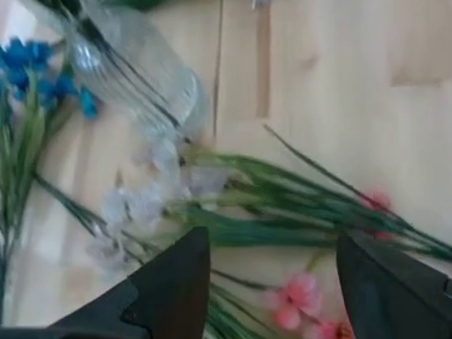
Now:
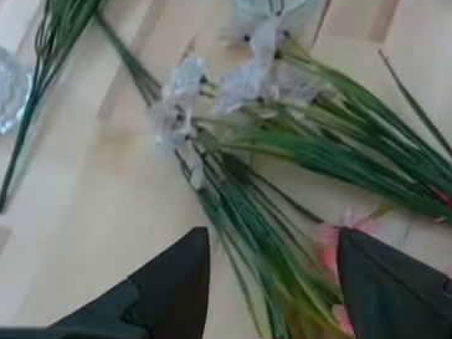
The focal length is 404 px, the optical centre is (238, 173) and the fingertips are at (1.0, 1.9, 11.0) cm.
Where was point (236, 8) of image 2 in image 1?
[144, 133]
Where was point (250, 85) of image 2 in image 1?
[155, 200]
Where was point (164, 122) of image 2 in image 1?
[103, 253]
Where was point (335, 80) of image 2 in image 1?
[237, 163]
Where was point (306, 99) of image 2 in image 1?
[215, 190]
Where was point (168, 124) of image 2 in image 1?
[107, 254]
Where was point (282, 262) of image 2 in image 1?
out of view
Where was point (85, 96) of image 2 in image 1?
[45, 249]
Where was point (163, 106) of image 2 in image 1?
[97, 240]
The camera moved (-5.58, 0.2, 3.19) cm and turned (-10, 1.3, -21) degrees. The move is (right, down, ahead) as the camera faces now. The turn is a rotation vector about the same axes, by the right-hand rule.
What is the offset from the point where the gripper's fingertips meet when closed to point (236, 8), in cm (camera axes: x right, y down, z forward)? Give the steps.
Same point in image 1: (144, 133)
Lens distortion: small
Without the rotation = (144, 133) rotated by (10, -1.3, 21) degrees = (165, 26)
Shift in x = 165 - 236 = -71 px
Pixels from centre = 165 - 238 = -73 px
Depth = (focal length * move right - pixels from centre * move ahead) / shift = (404 * (-5.58) - (-73) * 3.19) / (-71) = (-2254.32 - (-232.87)) / (-71) = -2021.45 / (-71) = 28.5 cm
Right of the camera ≈ -0.1 cm
Down from the camera ≈ -11.8 cm
Offset = (right, down, depth) - fingertips = (-0.1, -11.8, 28.5) - (1.0, 1.9, 11.0) = (-1.1, -13.7, 17.5) cm
Between the fingers? no
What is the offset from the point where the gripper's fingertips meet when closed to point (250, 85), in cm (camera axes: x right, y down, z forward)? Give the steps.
Same point in image 1: (155, 200)
Lens distortion: small
Without the rotation = (155, 200) rotated by (10, -1.3, 21) degrees = (153, 97)
Shift in x = 153 - 250 = -97 px
Pixels from centre = 153 - 238 = -85 px
Depth = (focal length * move right - pixels from centre * move ahead) / shift = (404 * (-5.58) - (-85) * 3.19) / (-97) = (-2254.32 - (-271.15)) / (-97) = -1983.17 / (-97) = 20.4 cm
Right of the camera = (x - centre x) * depth / focal length = (250 - 238) * 20.4 / 404 = 0.6 cm
Down from the camera = (y - centre y) * depth / focal length = (85 - 173) * 20.4 / 404 = -4.4 cm
Offset = (right, down, depth) - fingertips = (0.6, -4.4, 20.4) - (1.0, 1.9, 11.0) = (-0.4, -6.3, 9.4) cm
Between the fingers? no
